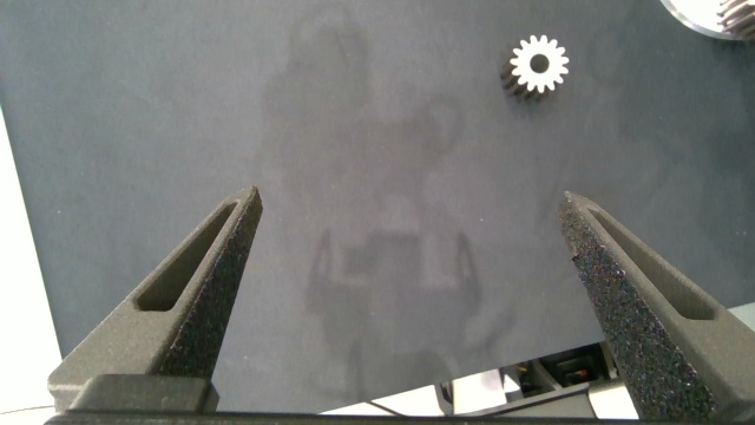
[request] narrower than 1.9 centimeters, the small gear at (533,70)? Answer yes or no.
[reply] No.
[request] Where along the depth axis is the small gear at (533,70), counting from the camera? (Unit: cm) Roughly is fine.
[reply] Approximately 30 centimeters.
